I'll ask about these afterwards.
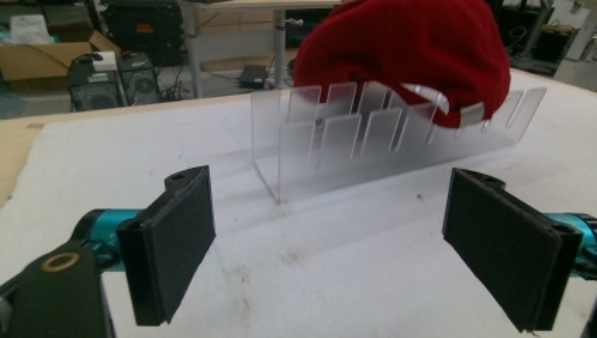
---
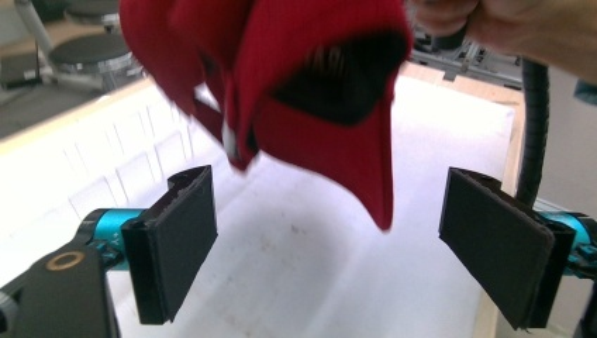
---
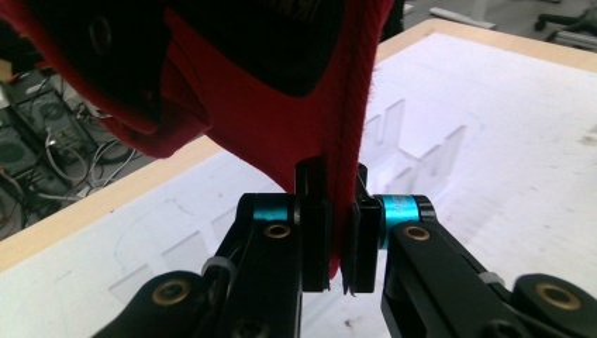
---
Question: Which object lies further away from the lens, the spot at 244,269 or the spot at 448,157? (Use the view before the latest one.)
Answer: The spot at 448,157

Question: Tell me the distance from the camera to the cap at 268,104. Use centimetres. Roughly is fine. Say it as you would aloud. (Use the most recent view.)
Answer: Ten centimetres

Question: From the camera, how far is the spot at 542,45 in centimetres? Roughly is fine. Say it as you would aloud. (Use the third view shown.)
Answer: Fifty-three centimetres

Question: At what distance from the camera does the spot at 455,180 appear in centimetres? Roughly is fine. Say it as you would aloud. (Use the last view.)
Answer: Thirty-one centimetres

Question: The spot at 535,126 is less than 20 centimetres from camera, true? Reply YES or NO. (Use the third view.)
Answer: NO

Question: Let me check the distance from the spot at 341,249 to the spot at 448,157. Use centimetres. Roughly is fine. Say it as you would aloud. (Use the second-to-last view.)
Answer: Twenty centimetres

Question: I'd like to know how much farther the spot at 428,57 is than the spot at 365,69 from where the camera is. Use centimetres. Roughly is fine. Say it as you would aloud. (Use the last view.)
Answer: Forty-three centimetres

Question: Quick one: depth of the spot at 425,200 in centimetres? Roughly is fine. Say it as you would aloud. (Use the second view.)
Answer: Thirty-three centimetres

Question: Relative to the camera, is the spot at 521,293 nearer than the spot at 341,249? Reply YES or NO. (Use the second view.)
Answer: YES

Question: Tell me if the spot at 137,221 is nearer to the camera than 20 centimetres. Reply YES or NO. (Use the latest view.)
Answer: NO

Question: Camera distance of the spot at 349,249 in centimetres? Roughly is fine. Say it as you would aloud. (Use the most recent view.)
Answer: Nine centimetres

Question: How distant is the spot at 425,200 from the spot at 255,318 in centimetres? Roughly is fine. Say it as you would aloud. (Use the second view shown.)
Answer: Twenty-one centimetres

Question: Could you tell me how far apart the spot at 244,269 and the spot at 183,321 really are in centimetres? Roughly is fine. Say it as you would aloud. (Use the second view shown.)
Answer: Six centimetres

